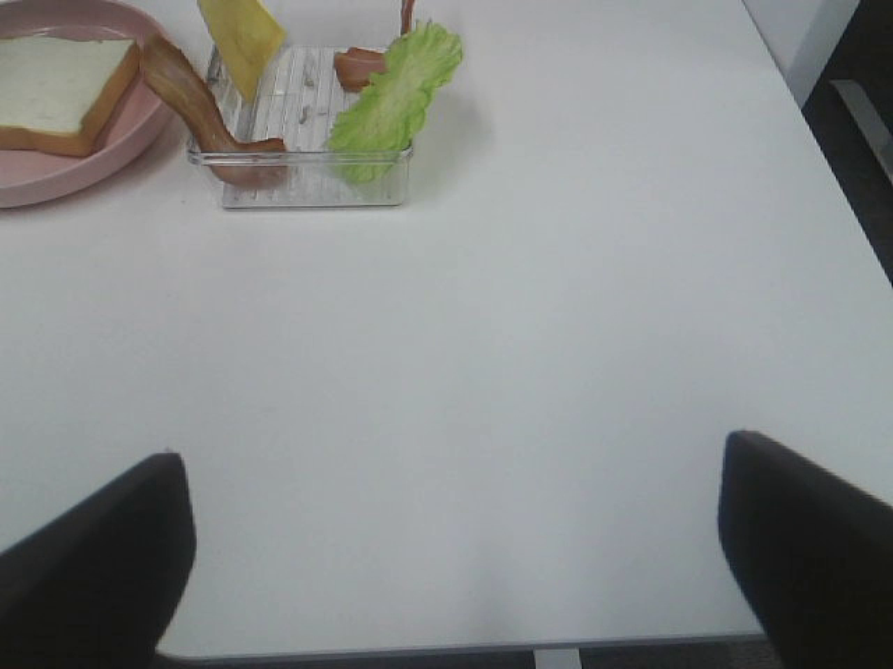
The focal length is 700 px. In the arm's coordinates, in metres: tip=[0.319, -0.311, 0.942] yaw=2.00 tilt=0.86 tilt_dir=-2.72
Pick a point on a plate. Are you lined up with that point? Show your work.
Plate: at (32, 174)
Spot straight below the gripper: (426, 613)
Offset right in the picture ≈ -0.254 m
Offset up in the picture ≈ 0.262 m
Picture right, in the arm's axes = (cos(yaw), sin(yaw)) = (cos(2.00), sin(2.00)) = (-0.416, 0.909)
Picture up, in the arm's axes = (-sin(yaw), cos(yaw)) = (-0.909, -0.416)
Move = offset right × picture right + offset up × picture up = -0.254 × (-0.416, 0.909) + 0.262 × (-0.909, -0.416) = (-0.132, -0.340) m
New position = tip + move = (0.319, -0.311) + (-0.132, -0.340) = (0.187, -0.651) m
Distance to move = √((-0.132)² + (-0.340)²) = 0.365 m
Lined up (within 0.02 m)? 0.365 ≥ 0.02, so no
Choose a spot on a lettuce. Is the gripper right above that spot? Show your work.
Lettuce: at (383, 121)
Spot straight below the gripper: (426, 613)
Offset right in the picture ≈ -0.030 m
Offset up in the picture ≈ 0.282 m
Picture right, in the arm's axes = (cos(yaw), sin(yaw)) = (cos(2.00), sin(2.00)) = (-0.416, 0.909)
Picture up, in the arm's axes = (-sin(yaw), cos(yaw)) = (-0.909, -0.416)
Move = offset right × picture right + offset up × picture up = -0.030 × (-0.416, 0.909) + 0.282 × (-0.909, -0.416) = (-0.244, -0.145) m
New position = tip + move = (0.319, -0.311) + (-0.244, -0.145) = (0.075, -0.456) m
Distance to move = √((-0.244)² + (-0.145)²) = 0.284 m
Lined up (within 0.02 m)? 0.284 ≥ 0.02, so no
